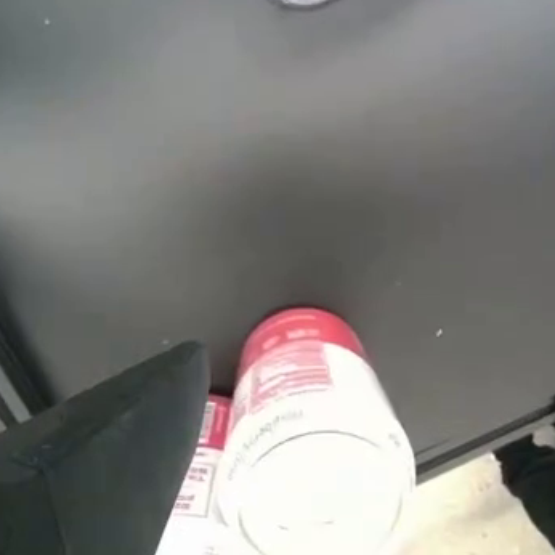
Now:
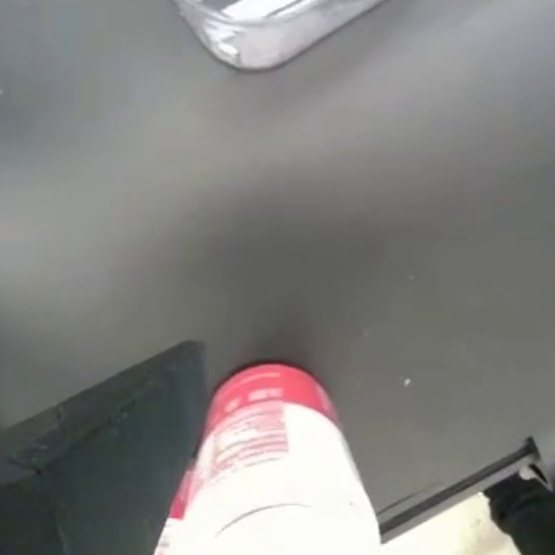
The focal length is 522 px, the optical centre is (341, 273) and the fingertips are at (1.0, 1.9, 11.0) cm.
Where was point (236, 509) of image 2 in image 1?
[279, 434]
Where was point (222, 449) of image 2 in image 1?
[263, 381]
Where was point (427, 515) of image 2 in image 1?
[456, 463]
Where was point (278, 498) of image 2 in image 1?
[320, 425]
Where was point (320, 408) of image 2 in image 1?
[354, 349]
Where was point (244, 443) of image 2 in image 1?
[285, 375]
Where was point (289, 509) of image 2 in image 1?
[330, 436]
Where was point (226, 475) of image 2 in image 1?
[268, 404]
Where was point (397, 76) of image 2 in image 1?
[442, 20]
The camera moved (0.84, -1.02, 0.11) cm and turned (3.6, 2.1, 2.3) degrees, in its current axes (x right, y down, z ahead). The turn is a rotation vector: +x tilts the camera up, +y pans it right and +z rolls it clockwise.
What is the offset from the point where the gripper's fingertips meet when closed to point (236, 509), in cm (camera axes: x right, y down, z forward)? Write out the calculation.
Match in image 1: (279, 434)
Lens distortion: small
Without the rotation = (279, 434) rotated by (-3.6, -2.1, -2.3) degrees = (265, 474)
Disparity in y = 474 - 509 = -35 px
Pixels from centre = 474 - 273 = 201 px
Depth = (focal length * move down - pixels from centre * move ahead) / disparity = (522 * (-1.02) - 201 * 0.11) / (-35) = (-532.44 - 22.11) / (-35) = -554.55 / (-35) = 15.8 cm
Right of the camera = (x - centre x) * depth / focal length = (236 - 341) * 15.8 / 522 = -3.2 cm
Down from the camera = (y - centre y) * depth / focal length = (509 - 273) * 15.8 / 522 = 7.1 cm
From the fingertips = (right, down, depth) - fingertips = (-3.2, 7.1, 15.8) - (1.0, 1.9, 11.0) = (-4.2, 5.2, 4.8) cm
Between the fingers? no
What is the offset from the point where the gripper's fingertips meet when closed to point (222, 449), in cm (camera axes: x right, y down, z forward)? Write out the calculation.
Match in image 1: (263, 381)
Lens distortion: small
Without the rotation = (263, 381) rotated by (-3.6, -2.1, -2.3) degrees = (247, 420)
Disparity in y = 420 - 449 = -29 px
Pixels from centre = 420 - 273 = 147 px
Depth = (focal length * move down - pixels from centre * move ahead) / disparity = (522 * (-1.02) - 147 * 0.11) / (-29) = (-532.44 - 16.17) / (-29) = -548.61 / (-29) = 18.9 cm
Right of the camera = (x - centre x) * depth / focal length = (222 - 341) * 18.9 / 522 = -4.3 cm
Down from the camera = (y - centre y) * depth / focal length = (449 - 273) * 18.9 / 522 = 6.4 cm
From the fingertips = (right, down, depth) - fingertips = (-4.3, 6.4, 18.9) - (1.0, 1.9, 11.0) = (-5.3, 4.5, 7.9) cm
Between the fingers? no
